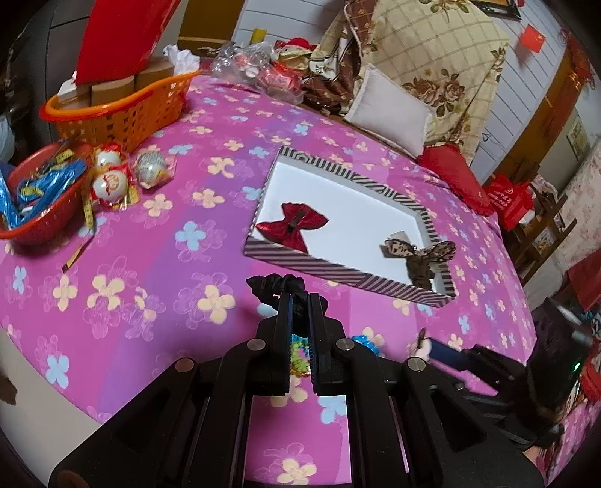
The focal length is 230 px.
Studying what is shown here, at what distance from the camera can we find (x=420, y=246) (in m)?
0.411

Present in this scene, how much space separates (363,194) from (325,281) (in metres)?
0.233

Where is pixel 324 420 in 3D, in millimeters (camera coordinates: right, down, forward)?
(27, 171, 179)

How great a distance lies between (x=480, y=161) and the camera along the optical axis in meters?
1.060

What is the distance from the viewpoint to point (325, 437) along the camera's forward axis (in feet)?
0.546

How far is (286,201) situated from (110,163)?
0.272m

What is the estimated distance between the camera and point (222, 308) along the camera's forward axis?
0.723 ft

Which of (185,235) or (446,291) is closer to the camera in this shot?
(185,235)

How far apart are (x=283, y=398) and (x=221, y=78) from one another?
0.887 m

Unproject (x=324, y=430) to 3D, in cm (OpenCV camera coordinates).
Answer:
(2.7, 18.0, 17.1)

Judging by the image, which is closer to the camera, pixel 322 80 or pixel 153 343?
pixel 153 343

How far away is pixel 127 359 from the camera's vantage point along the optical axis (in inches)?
5.94

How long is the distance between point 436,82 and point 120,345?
1381mm

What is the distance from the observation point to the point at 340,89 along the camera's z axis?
0.795m

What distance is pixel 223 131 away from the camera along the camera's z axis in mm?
430

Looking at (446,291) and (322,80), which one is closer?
(446,291)

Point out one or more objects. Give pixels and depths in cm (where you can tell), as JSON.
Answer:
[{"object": "red bowl", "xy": [41, 222]}, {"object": "orange basket", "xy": [124, 109], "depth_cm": 21.6}, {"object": "leopard-print bow", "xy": [420, 258], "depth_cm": 35.5}, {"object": "red bow", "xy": [296, 223], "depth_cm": 29.3}, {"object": "black scrunchie", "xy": [276, 287]}, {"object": "striped tray", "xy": [340, 268], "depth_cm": 26.2}]

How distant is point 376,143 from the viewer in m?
0.675
